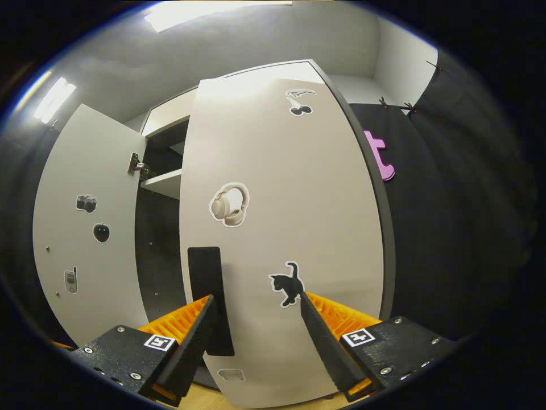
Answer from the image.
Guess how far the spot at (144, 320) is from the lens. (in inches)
Roughly 11.0 in from the viewpoint.
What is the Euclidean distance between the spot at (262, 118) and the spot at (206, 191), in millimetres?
Straight line: 169 mm.
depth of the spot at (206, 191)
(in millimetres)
It's about 252 mm away.
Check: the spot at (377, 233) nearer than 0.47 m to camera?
Yes.
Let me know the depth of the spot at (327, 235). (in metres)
Looks like 0.222 m.
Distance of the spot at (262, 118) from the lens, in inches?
10.9 in, roughly.
